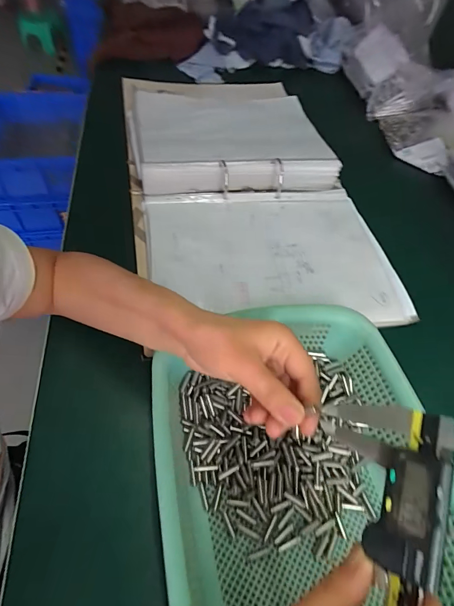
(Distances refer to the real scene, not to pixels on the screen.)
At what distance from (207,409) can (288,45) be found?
903mm

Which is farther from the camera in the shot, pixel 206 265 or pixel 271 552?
pixel 206 265

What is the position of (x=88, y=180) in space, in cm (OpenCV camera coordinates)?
(-41.2, -36.4, 104.5)

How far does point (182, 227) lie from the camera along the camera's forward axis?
0.47 metres

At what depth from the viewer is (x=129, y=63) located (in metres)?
0.84

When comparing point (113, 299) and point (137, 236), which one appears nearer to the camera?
point (113, 299)

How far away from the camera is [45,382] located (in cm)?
38.3

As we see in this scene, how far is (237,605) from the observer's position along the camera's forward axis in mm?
268

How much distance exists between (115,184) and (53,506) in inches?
35.04

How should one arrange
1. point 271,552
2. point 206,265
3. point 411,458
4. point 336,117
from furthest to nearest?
1. point 336,117
2. point 206,265
3. point 271,552
4. point 411,458

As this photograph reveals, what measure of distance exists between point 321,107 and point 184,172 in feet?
2.12

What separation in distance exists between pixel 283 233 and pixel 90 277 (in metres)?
0.27

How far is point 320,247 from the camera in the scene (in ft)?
1.57

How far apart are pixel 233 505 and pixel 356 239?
14.43 inches

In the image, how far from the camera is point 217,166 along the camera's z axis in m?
0.52

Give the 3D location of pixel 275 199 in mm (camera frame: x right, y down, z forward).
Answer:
(72, -153, 520)

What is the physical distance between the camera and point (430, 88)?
711 mm

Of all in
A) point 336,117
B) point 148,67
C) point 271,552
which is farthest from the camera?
point 336,117

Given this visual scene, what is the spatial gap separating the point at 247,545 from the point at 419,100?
2.798 ft

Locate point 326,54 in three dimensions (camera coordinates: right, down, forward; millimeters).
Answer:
(245, -615, 871)

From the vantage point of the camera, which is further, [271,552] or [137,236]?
[137,236]

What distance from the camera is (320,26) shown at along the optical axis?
0.92m

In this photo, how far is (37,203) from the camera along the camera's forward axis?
2.832 ft
